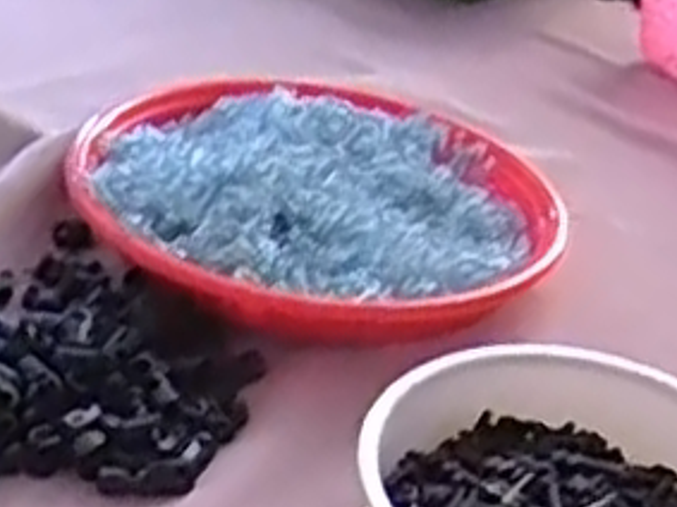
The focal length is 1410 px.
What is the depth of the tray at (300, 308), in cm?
72.3
